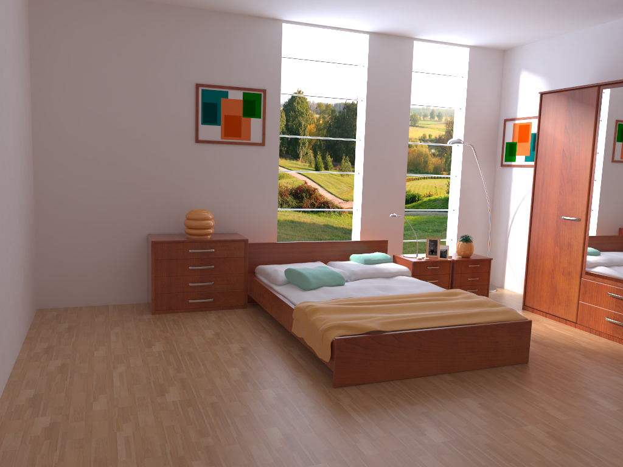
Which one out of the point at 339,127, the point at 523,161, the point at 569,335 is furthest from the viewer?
the point at 339,127

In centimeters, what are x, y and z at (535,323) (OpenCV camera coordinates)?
(191, 77, 460)

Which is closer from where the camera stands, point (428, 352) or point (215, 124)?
point (428, 352)

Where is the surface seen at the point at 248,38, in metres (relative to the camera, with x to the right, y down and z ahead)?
(-0.57, -1.76, 4.87)

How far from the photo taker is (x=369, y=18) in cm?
482

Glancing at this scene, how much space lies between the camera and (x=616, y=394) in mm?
3145

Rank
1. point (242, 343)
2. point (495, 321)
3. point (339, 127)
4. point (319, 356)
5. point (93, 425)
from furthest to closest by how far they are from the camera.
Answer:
point (339, 127) → point (242, 343) → point (495, 321) → point (319, 356) → point (93, 425)

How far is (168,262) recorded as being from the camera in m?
4.47

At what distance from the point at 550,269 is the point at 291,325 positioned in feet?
8.05

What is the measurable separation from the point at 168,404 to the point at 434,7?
3639 mm

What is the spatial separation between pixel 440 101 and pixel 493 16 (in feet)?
9.85

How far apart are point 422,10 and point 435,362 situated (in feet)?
9.56

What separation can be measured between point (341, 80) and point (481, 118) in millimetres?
2254

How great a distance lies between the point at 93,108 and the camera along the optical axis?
4.48 metres

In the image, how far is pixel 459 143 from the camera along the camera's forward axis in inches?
209

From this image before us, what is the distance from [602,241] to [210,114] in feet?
11.3

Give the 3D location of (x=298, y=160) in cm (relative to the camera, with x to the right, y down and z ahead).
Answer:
(-18, -100, 739)

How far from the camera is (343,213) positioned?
7653 mm

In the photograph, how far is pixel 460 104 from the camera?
19.3ft

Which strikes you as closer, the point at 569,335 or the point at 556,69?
the point at 569,335

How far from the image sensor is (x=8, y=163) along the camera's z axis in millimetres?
3191

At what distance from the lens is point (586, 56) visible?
4.90 metres

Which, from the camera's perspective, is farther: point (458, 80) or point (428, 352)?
point (458, 80)
